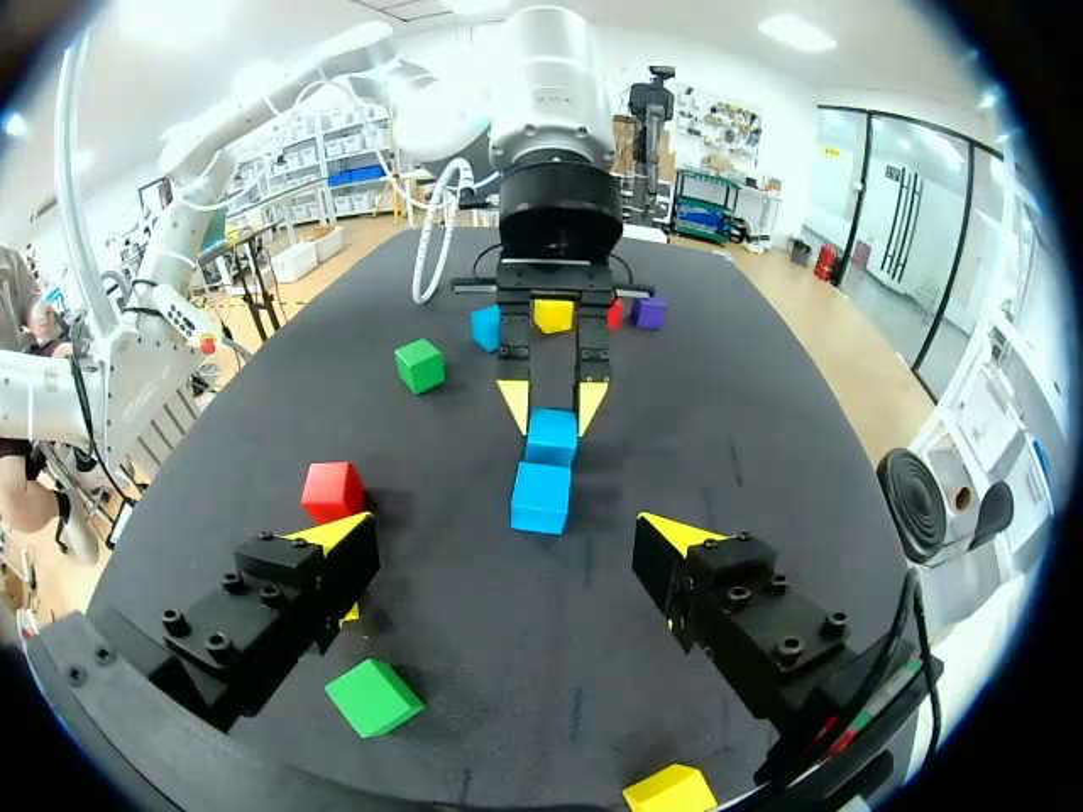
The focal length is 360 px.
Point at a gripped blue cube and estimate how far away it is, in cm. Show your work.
Position in the image: (554, 430)
Endpoints: (529, 434), (576, 440)
Apparent size = sqrt((576 - 529)^2 + (440 - 434)^2) = 47 px
Physical size: about 2.9 cm
Depth = focal length * physical size / apparent size = 360 * 2.9 / 47 = 22.2 cm
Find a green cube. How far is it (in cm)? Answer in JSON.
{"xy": [418, 359], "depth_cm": 27.8}
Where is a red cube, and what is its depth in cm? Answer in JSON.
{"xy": [332, 498], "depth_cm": 17.8}
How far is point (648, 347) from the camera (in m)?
0.346
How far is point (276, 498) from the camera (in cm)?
20.5
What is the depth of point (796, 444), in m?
0.244
